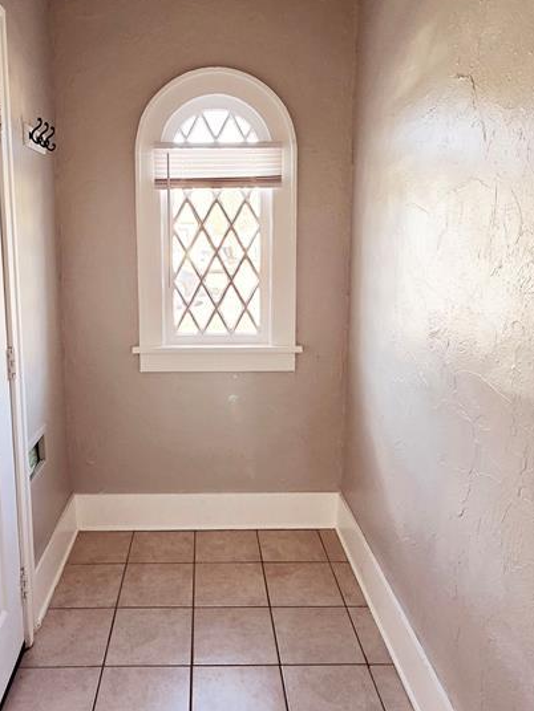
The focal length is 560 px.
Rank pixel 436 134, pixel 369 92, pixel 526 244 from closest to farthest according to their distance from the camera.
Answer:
pixel 526 244, pixel 436 134, pixel 369 92

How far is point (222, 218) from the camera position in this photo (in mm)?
2605

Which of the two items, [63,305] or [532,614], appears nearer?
[532,614]

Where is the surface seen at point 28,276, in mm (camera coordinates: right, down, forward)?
(-891, -296, 2023)

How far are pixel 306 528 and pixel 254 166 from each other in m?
1.77

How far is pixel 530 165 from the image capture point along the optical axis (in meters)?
1.17

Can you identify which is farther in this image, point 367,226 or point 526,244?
point 367,226

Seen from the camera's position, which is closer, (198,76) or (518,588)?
(518,588)

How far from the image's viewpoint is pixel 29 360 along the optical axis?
2.07 metres

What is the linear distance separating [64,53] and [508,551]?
2.46m

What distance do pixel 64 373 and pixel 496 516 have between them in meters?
1.95

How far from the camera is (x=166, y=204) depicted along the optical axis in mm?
2526

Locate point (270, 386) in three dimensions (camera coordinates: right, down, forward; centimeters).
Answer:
(1, 15, 273)

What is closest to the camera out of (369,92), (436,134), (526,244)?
(526,244)

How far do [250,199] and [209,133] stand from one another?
356 mm

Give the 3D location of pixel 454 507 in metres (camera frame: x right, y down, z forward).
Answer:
(0.49, 0.40, 1.55)

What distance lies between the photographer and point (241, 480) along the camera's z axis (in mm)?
2819

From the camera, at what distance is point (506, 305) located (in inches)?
49.9

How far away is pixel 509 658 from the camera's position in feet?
4.23

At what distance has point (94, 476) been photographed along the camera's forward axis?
2732 millimetres

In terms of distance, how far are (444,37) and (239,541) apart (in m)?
2.21

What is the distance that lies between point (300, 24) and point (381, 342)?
1455 mm

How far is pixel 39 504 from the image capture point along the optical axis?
2184mm
